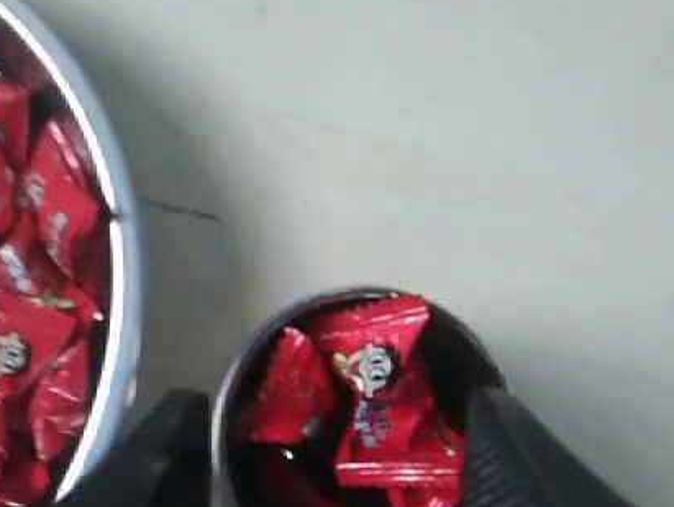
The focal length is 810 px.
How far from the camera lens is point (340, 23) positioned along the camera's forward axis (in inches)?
10.75

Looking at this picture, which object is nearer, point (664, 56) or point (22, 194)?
point (22, 194)

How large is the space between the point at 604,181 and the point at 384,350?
12.7 cm

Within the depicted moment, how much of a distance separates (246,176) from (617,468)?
0.481 ft

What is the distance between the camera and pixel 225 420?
0.571ft

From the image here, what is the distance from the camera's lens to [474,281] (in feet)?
0.846

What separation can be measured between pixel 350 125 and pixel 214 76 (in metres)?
0.049

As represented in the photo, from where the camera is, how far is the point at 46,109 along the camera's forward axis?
0.241 metres

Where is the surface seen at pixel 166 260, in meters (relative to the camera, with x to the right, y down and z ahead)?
(-0.054, 0.002, 0.258)

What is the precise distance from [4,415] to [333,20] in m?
0.161

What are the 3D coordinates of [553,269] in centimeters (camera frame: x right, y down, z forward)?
(6.9, 0.5, 25.9)

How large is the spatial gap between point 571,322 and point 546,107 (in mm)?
72

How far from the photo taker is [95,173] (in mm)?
224

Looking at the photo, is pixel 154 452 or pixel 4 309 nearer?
pixel 154 452

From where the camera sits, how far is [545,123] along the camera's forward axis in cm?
26.8

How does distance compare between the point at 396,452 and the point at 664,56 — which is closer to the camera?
the point at 396,452

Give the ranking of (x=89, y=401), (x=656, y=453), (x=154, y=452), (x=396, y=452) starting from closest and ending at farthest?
(x=154, y=452) → (x=396, y=452) → (x=89, y=401) → (x=656, y=453)

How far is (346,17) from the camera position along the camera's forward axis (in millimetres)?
273

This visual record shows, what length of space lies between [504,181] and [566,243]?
0.028 m

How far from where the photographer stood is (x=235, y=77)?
269 mm

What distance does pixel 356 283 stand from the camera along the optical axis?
25.7 cm

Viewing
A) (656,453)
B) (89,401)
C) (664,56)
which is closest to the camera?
(89,401)

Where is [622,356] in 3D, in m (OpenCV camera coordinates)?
(0.089, 0.032, 0.254)
